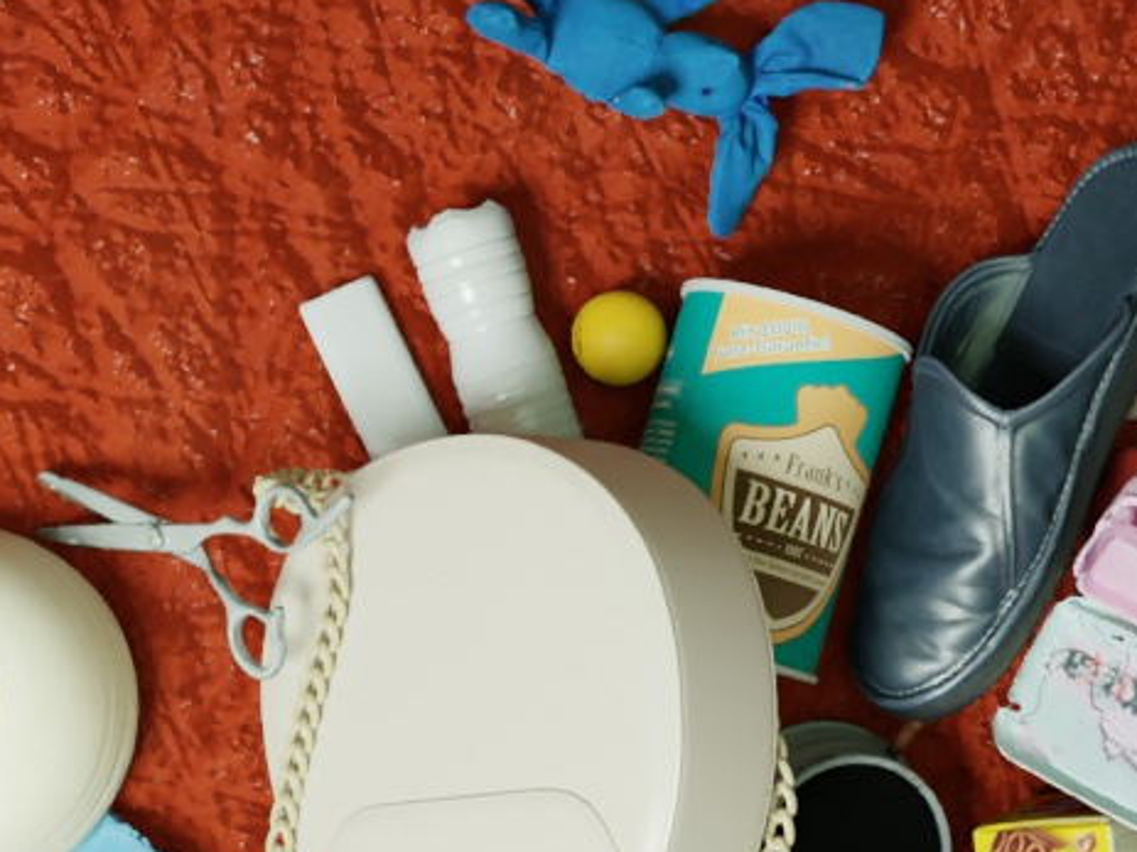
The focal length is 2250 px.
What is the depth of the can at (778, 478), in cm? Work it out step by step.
Endpoints: (880, 325), (778, 671)
True span ≈ 15.0 cm
Apparent span = √((880 − 778)² + (671 − 325)²) = 361 px
Distance = focal length × true span ÷ apparent span = 2250 × 15.0 ÷ 361 = 93.5 cm
